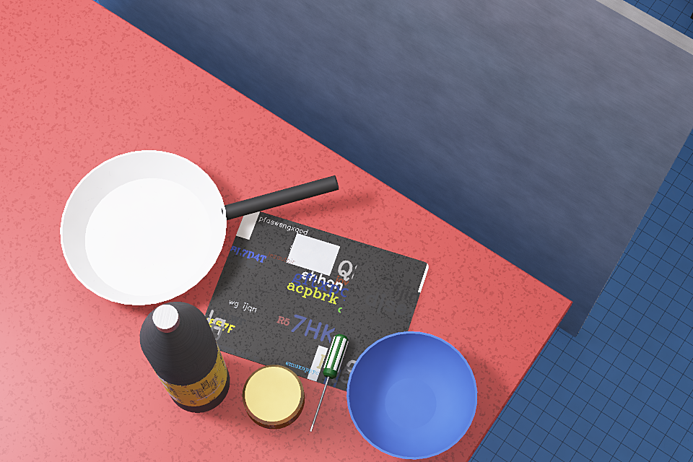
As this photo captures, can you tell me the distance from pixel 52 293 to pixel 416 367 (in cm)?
53.8

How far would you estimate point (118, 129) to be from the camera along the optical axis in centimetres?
189.3

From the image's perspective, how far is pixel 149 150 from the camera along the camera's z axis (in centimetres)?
183.0

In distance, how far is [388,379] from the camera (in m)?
1.737

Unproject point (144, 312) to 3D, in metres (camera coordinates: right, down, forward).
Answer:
(-0.291, 0.117, 1.787)

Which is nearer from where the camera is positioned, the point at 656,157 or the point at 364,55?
the point at 656,157

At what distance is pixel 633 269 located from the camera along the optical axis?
275.1 cm

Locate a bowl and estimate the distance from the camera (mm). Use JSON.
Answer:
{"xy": [411, 395], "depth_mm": 1730}

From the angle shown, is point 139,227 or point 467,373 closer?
point 467,373

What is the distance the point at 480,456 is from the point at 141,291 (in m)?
1.069

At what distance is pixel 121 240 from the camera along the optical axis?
71.77 inches

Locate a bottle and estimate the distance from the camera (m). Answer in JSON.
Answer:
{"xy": [185, 356], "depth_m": 1.505}

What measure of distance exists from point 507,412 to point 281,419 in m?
1.049

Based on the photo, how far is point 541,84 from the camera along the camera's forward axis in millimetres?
1883

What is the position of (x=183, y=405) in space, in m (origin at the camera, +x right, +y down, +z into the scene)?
(-0.223, 0.239, 1.700)

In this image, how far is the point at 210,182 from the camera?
71.29 inches

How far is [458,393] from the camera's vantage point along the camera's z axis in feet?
5.617

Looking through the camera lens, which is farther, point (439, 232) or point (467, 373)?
point (439, 232)

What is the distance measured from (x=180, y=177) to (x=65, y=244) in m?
0.196
